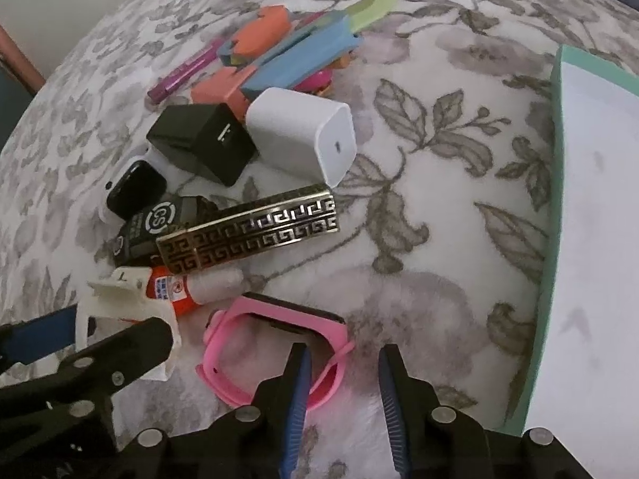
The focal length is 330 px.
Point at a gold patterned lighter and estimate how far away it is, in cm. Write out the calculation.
Position in the image: (248, 229)
Edge pixels: (240, 205), (254, 253)
Size in the image = sqrt((254 - 240)^2 + (253 - 205)^2) = 50 px
Actual size: about 2.2 cm
Distance from the camera = focal length * actual size / size in the image = 330 * 2.2 / 50 = 14.5 cm
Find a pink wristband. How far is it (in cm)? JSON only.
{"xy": [257, 305], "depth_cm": 13.0}
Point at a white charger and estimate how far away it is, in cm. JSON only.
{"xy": [304, 136], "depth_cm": 12.5}
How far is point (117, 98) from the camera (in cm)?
24.0
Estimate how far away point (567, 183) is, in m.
0.134
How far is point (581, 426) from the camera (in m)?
0.101
